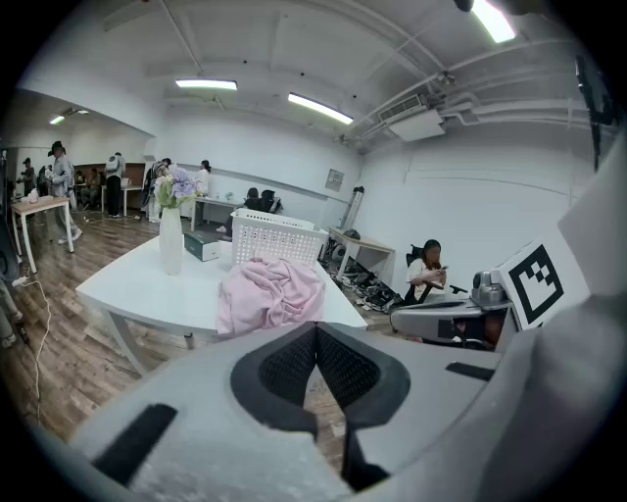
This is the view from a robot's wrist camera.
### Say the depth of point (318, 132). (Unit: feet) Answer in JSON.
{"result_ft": 11.1}

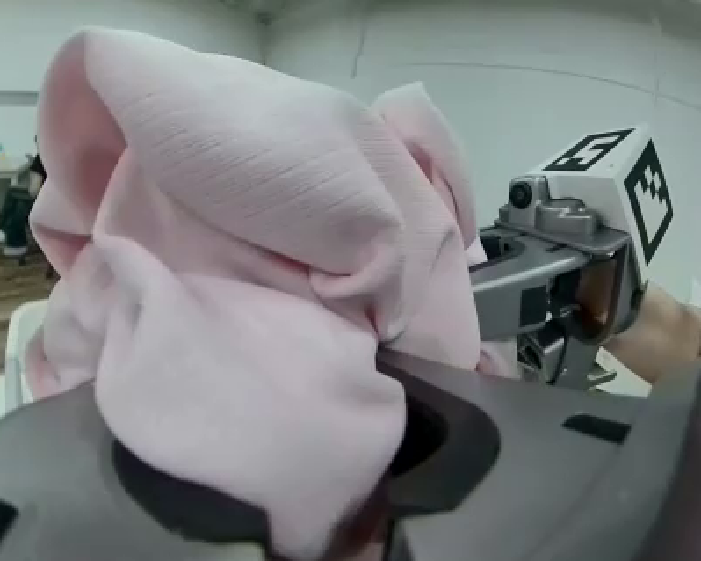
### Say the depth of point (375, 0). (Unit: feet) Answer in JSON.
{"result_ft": 6.2}

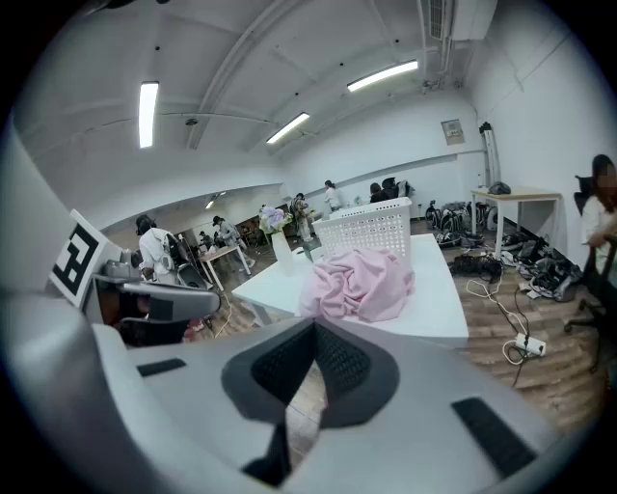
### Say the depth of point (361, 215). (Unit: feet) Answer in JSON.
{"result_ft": 1.4}

